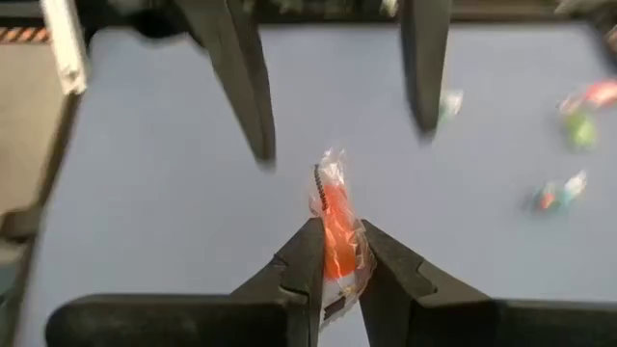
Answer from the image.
the surface at column 203, row 117 observed depth: 346mm
3D dist the surface at column 475, row 214 to the surface at column 120, row 146: 370mm
the surface at column 172, row 237 to the surface at column 250, row 128 dist: 216mm
Euclidean the surface at column 203, row 117–the surface at column 101, row 164: 110mm
